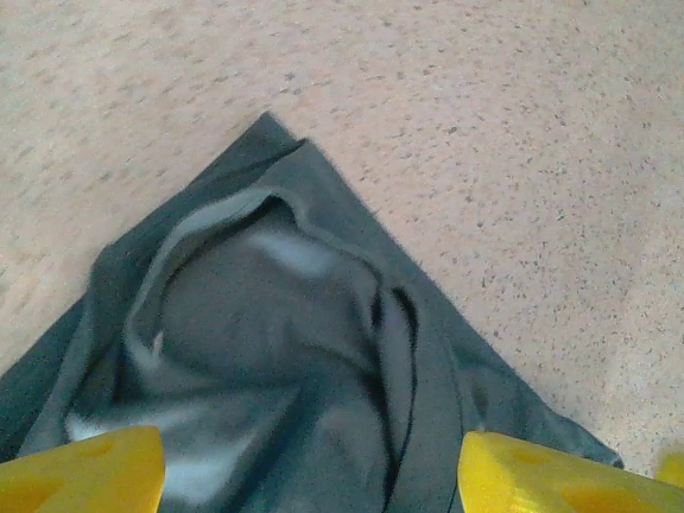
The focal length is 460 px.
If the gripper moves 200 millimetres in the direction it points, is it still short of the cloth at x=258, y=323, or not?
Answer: no
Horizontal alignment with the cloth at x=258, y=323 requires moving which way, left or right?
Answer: Left, no doubt.
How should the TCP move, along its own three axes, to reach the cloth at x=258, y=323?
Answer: You'd move 23 millimetres to the left, 34 millimetres down and 104 millimetres forward.
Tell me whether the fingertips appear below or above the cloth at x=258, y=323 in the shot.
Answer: In the shot, the fingertips are below the cloth at x=258, y=323.
